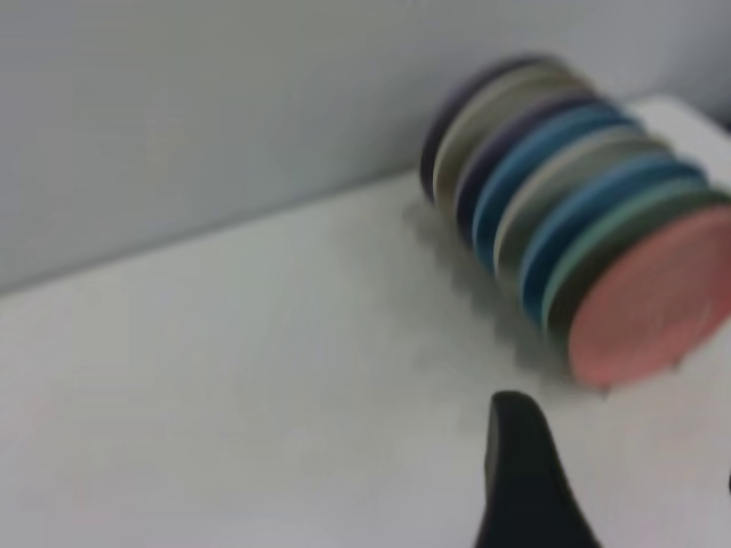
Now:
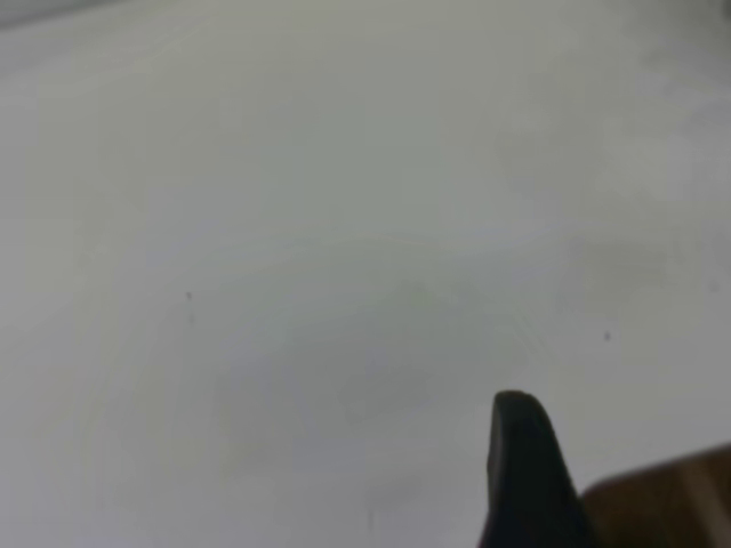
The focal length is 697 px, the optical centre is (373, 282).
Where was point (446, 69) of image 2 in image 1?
[235, 401]
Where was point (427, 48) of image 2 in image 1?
[215, 379]
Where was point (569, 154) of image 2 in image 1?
[361, 486]
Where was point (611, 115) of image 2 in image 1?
[393, 438]
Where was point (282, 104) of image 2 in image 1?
[63, 462]
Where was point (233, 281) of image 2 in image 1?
out of view
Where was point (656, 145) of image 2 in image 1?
[435, 467]
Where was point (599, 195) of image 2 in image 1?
[393, 530]
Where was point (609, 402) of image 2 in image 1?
out of view
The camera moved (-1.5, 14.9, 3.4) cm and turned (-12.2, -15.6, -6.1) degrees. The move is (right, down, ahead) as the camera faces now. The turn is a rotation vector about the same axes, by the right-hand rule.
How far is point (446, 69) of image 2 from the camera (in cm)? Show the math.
Match in image 1: (235, 401)
Lens distortion: small
Corrected for the turn = (235, 401) rotated by (12.2, 15.6, 6.1) degrees = (424, 245)
Disparity in y = 245 - 69 = 176 px
Pixels from centre = 245 - 282 = -37 px
Depth = (focal length · move down - pixels from centre · move ahead) / disparity = (697 · 14.9 - (-37) · 3.4) / 176 = (10385.3 - (-125.8)) / 176 = 10511.1 / 176 = 59.7 cm
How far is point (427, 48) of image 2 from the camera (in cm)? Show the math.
Match in image 1: (215, 379)
Lens distortion: small
Corrected for the turn = (215, 379) rotated by (12.2, 15.6, 6.1) degrees = (407, 222)
Disparity in y = 222 - 48 = 174 px
Pixels from centre = 222 - 282 = -60 px
Depth = (focal length · move down - pixels from centre · move ahead) / disparity = (697 · 14.9 - (-60) · 3.4) / 174 = (10385.3 - (-204)) / 174 = 10589.3 / 174 = 60.9 cm
